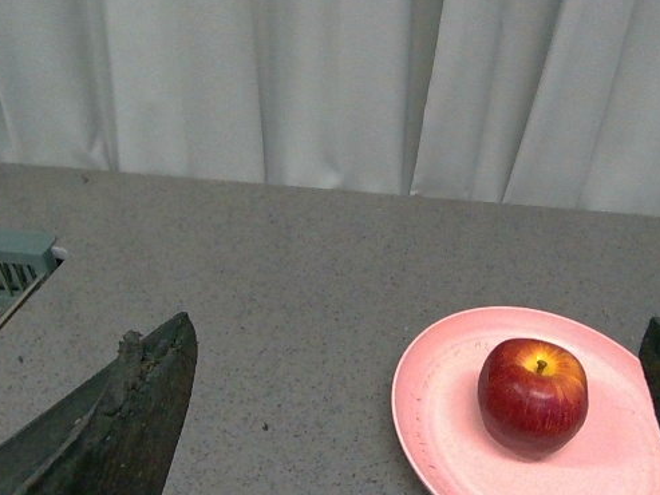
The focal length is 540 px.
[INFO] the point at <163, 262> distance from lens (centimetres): 59.1
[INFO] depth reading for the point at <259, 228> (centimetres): 64.8
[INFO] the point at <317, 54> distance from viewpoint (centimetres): 63.5
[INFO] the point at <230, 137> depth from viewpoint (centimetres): 71.2
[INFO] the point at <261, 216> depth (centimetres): 66.8
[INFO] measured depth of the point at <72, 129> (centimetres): 74.5
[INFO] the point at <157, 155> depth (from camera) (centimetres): 74.4
